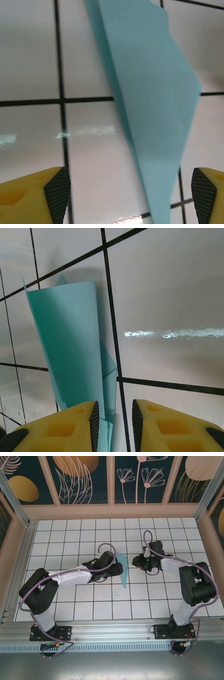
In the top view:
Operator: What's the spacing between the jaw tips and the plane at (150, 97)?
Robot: Around 9.8 centimeters, I'd say.
